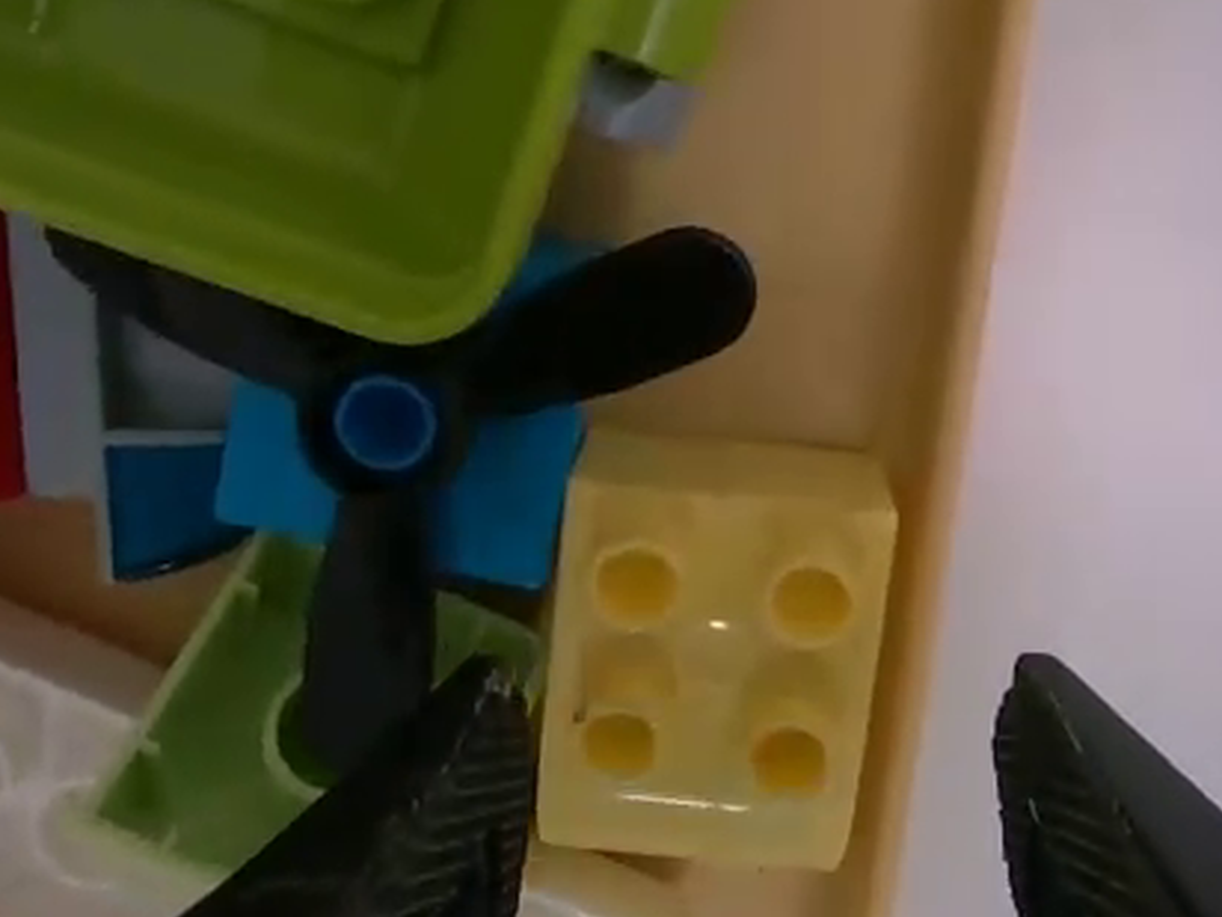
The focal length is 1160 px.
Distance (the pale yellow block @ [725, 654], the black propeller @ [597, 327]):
38 mm.
